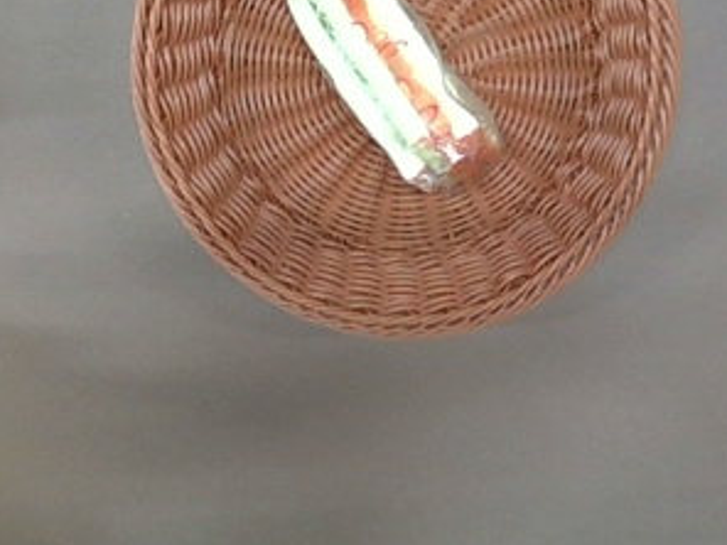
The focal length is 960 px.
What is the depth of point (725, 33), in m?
0.550
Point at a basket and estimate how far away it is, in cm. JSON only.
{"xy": [249, 175], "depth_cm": 57.3}
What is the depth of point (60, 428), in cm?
64.5
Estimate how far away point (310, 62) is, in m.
0.543
